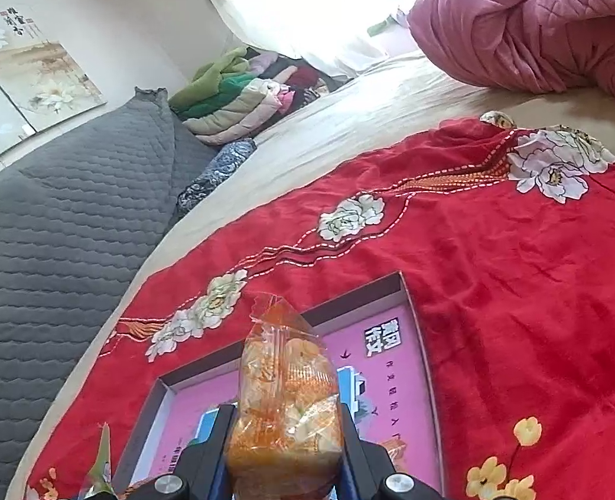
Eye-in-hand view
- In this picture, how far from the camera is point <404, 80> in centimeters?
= 103.4
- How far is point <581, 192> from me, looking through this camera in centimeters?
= 28.2
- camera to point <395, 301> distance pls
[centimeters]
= 30.2
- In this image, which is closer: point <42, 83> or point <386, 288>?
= point <386, 288>
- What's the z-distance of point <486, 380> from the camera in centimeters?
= 19.4
